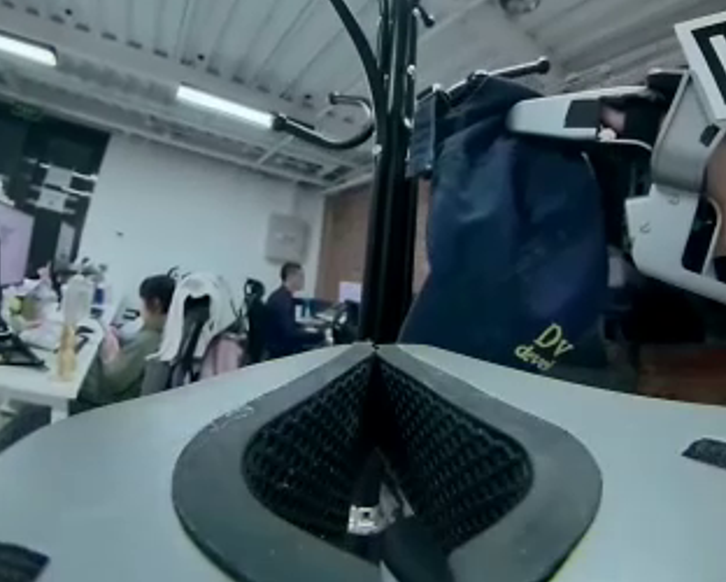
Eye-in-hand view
[request] I need to know: is the cap at pixel (510, 224) over 40 centimetres from the camera? (Y/N)
[reply] N
[request] camera to the point at (166, 222) distance pls
Round it. Say it as you would aloud.
[reply] three hundred eighty centimetres
[request] Find out if the point at (515, 238) is farther than 40 centimetres from the camera
(Y/N)
[reply] N
[request] Is the point at (433, 52) set back farther from the camera than the point at (278, 238)? (Y/N)
[reply] N
[request] In the actual world, the cap at pixel (510, 224) is how far from the point at (171, 98)? Round it. Say it as you would aloud.
[reply] four hundred centimetres
[request] In this picture, how far from the camera is the point at (171, 98)? Round it. Say it as you would aloud.
[reply] three hundred three centimetres
[request] What's the camera's distance to the point at (54, 171)? Round it. Say it as you would aloud.
[reply] three hundred eleven centimetres
[request] what depth is the point at (287, 147) at
Round it. Say it as you would aloud.
[reply] three hundred eighty-nine centimetres
